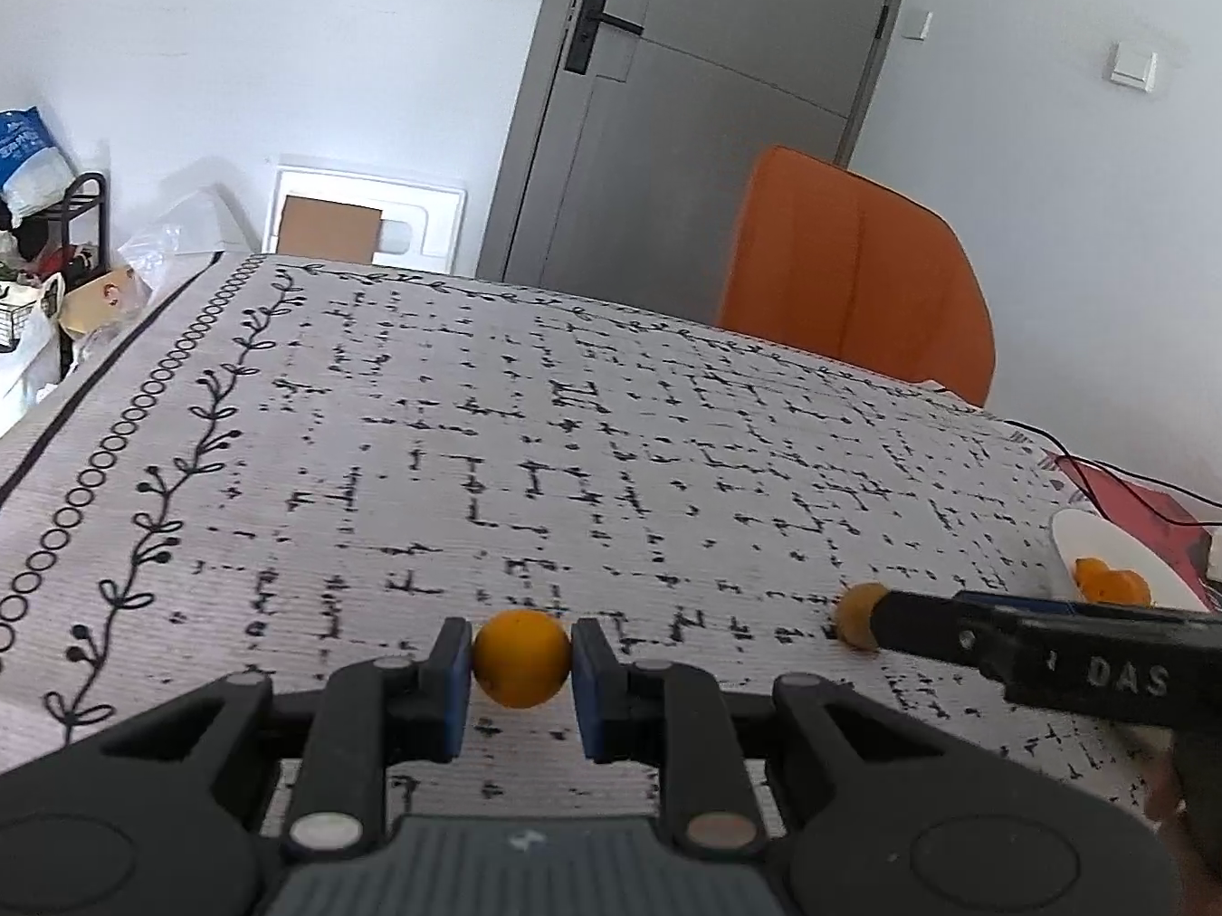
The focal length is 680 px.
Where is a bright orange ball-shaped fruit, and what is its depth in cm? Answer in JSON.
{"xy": [523, 648], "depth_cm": 13.2}
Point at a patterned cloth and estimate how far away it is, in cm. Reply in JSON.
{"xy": [317, 461], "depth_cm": 24.7}
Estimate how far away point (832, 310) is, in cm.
75.8
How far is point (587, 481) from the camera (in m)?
0.275
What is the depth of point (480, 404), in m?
0.308
